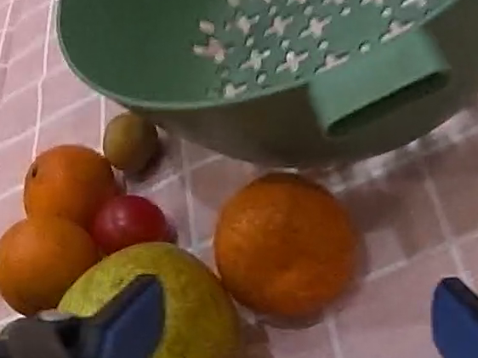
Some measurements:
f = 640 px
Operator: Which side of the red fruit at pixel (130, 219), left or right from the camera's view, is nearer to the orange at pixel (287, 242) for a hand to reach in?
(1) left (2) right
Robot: (2) right
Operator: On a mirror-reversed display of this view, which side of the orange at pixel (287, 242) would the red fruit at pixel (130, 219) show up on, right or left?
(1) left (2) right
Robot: (2) right
